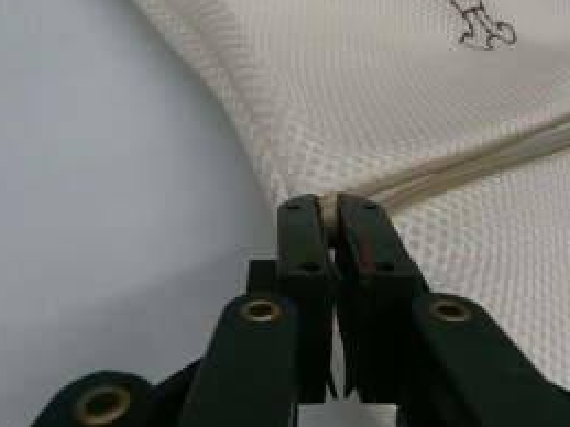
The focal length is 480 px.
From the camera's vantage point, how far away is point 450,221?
0.578ft

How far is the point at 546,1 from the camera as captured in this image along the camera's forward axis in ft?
0.979

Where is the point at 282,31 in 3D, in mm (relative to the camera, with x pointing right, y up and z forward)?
(-1, 83, 217)

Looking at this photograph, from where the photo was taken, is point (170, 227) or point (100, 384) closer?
point (100, 384)

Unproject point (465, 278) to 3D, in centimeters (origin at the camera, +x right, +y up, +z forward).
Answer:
(6.3, -2.3, 16.8)

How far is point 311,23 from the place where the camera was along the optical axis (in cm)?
22.7

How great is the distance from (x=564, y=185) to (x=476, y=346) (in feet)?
0.571

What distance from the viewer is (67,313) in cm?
14.1

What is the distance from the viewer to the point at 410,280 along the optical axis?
0.078 m

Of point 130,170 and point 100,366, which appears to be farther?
point 130,170

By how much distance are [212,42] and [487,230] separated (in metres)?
0.128

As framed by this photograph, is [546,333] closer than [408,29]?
Yes

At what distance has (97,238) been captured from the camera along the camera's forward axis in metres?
0.156

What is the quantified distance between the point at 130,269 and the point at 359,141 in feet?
0.310

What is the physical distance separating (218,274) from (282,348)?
98mm

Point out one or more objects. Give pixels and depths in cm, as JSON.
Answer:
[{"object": "zip tape", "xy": [540, 133], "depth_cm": 21.6}]

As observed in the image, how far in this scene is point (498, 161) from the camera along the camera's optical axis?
198 millimetres

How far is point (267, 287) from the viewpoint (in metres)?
0.085
